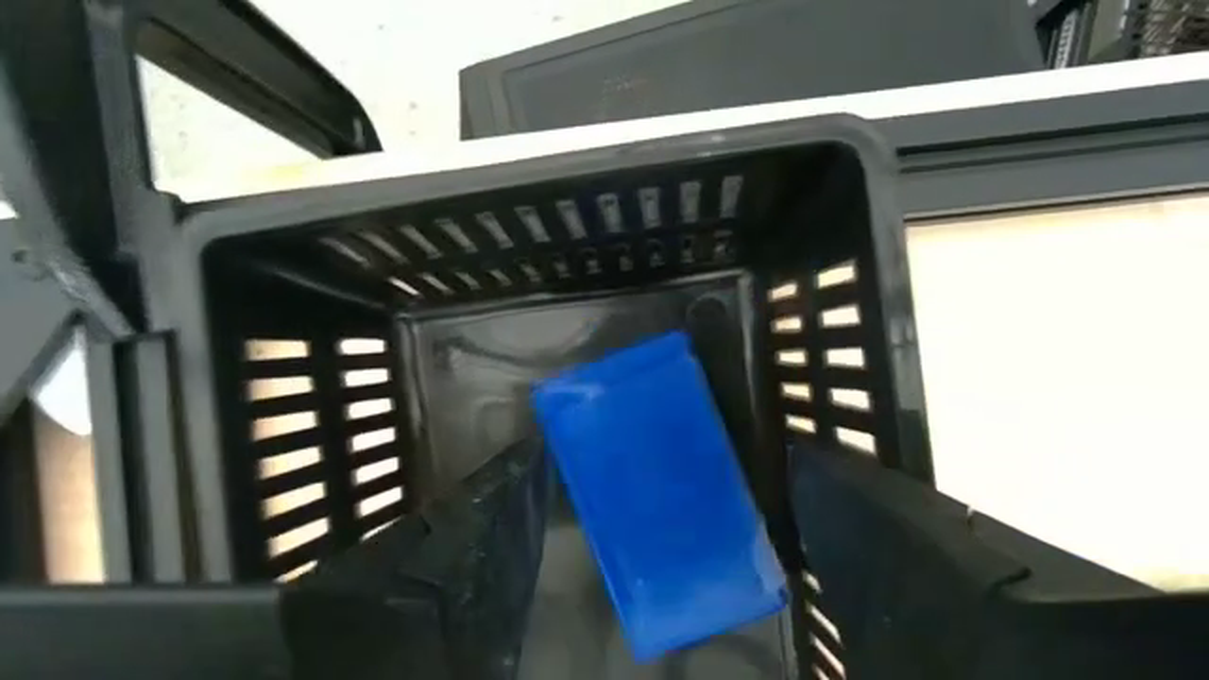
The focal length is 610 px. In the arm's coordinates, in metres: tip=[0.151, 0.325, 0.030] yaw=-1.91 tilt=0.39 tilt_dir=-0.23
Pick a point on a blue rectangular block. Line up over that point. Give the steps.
Blue rectangular block: at (660, 495)
Where the gripper would land: (664, 448)
Gap right in the image ≈ -0.001 m
Gap up in the image ≈ -0.009 m
Image right, in the arm's axes = (cos(yaw), sin(yaw)) = (cos(-1.91), sin(-1.91)) = (-0.333, -0.943)
Image up, in the arm's axes = (-sin(yaw), cos(yaw)) = (0.943, -0.333)
Move = gap right × image right + gap up × image up = -0.001 × (-0.333, -0.943) + (-0.009) × (0.943, -0.333) = (-0.008, 0.004) m
Target = tip + move = (0.151, 0.325) + (-0.008, 0.004) = (0.143, 0.329) m
Distance to move = √((-0.008)² + 0.004²) = 0.009 m
Lined up already (within 0.02 m)? 0.009 < 0.02, so yes
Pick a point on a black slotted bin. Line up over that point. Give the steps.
Black slotted bin: at (305, 380)
Where the gripper would land: (664, 448)
Gap right in the image ≈ -0.067 m
Gap up in the image ≈ 0.013 m
Image right, in the arm's axes = (cos(yaw), sin(yaw)) = (cos(-1.91), sin(-1.91)) = (-0.333, -0.943)
Image up, in the arm's axes = (-sin(yaw), cos(yaw)) = (0.943, -0.333)
Move = gap right × image right + gap up × image up = -0.067 × (-0.333, -0.943) + 0.013 × (0.943, -0.333) = (0.035, 0.059) m
Target = tip + move = (0.151, 0.325) + (0.035, 0.059) = (0.186, 0.384) m
Distance to move = √(0.035² + 0.059²) = 0.069 m
Lined up already (within 0.02 m)? 0.069 ≥ 0.02, so no
